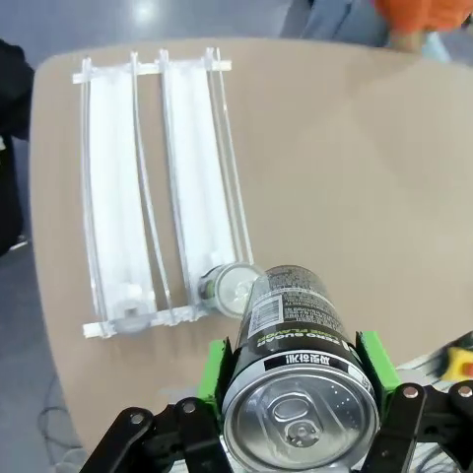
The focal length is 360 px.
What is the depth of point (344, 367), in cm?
10.4
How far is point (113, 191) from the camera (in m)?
0.439
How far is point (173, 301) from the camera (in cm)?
45.3
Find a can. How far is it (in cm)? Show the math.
Location: (301, 411)
Edges: (234, 371), (360, 364)
Size in the image = sqrt((360 - 234)^2 + (371 - 364)^2) = 126 px
Real size ≈ 4.0 cm
Distance = focal length * real size / size in the image = 360 * 4.0 / 126 = 11.4 cm
